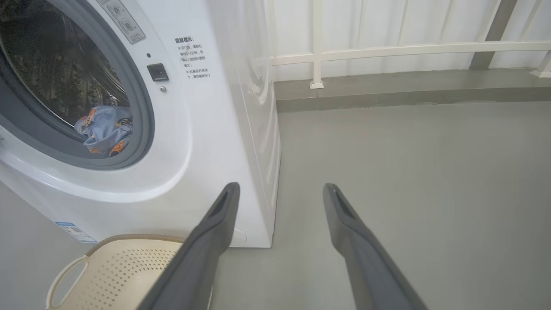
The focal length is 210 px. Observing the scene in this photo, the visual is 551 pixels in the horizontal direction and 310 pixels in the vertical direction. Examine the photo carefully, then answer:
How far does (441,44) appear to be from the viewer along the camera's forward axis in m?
0.98

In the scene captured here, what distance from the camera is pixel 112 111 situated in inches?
15.86

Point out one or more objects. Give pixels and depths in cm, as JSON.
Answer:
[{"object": "white railing", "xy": [387, 51], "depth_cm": 102.3}]

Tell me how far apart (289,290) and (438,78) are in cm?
127.6

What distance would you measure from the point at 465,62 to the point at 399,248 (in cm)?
126.8

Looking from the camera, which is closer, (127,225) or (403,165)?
(127,225)

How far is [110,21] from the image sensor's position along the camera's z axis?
0.24m

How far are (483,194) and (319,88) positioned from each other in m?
0.85

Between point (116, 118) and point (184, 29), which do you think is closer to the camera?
point (184, 29)

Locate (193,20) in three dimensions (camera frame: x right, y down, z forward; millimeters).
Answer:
(-86, -164, 223)

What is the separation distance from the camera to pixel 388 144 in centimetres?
84.5

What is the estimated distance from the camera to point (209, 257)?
7.1cm

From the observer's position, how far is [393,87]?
1052 mm

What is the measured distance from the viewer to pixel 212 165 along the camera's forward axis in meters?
0.36

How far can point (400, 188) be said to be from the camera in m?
0.67

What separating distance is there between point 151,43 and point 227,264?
0.50 m

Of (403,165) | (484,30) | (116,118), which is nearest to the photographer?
(116,118)

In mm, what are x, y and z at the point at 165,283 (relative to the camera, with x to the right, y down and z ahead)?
(-30, 31, 58)
